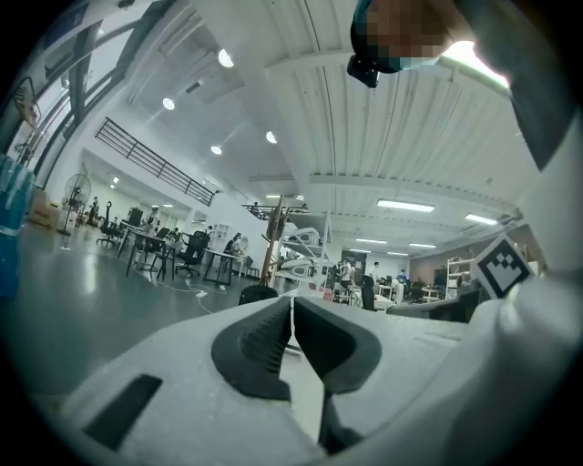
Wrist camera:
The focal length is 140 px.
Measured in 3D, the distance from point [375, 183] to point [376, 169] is twenty-six centimetres.
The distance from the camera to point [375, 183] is two hundred twenty-six centimetres.
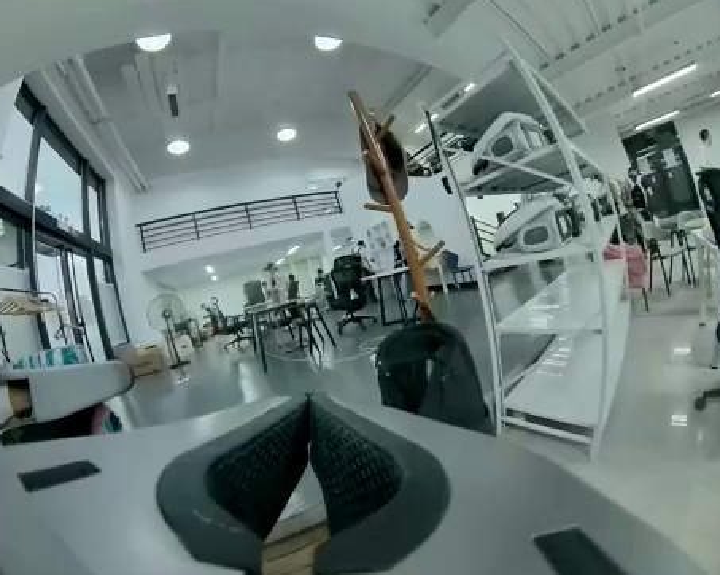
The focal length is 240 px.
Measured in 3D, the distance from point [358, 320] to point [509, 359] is two hundred forty-eight centimetres.
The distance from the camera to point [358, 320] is three hundred ninety centimetres.
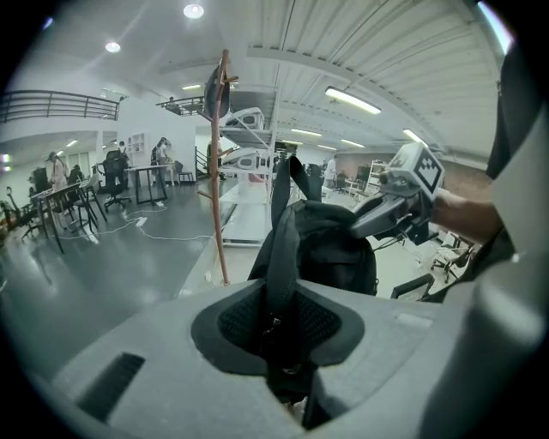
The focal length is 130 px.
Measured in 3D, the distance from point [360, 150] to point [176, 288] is seven hundred ninety-four centimetres.
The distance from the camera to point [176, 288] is seventy-four centimetres.
